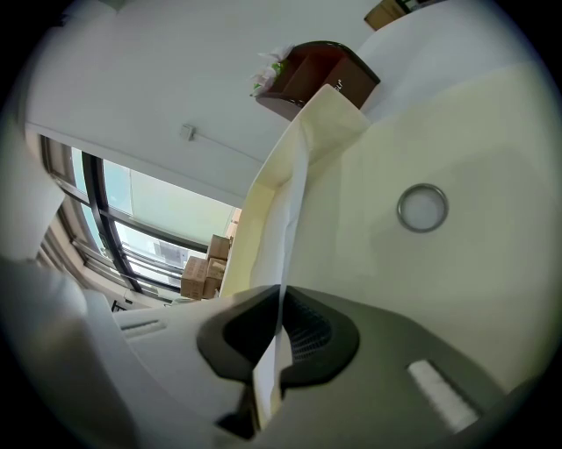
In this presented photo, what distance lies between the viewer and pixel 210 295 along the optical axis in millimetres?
900

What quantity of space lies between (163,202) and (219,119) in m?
1.10

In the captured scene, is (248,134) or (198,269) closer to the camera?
(248,134)

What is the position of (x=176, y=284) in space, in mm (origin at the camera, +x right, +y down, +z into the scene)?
(-2077, 1230, 2054)

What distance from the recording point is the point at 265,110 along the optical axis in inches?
24.07

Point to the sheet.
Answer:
[290, 220]

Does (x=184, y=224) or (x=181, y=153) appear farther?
(x=184, y=224)

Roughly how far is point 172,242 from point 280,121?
1.77 m

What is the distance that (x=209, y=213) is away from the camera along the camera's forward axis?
4.311 ft

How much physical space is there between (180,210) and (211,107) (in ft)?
3.59

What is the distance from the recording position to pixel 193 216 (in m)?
1.30

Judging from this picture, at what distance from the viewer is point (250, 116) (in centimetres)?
62.0

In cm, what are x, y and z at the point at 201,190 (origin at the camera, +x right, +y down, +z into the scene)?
(-56.3, -21.8, 82.5)

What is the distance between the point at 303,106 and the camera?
4.61 inches

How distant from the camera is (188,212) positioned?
4.114 ft

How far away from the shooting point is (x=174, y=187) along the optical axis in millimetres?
1052

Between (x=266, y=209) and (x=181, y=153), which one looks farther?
(x=181, y=153)

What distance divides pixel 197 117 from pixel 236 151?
31.6 cm
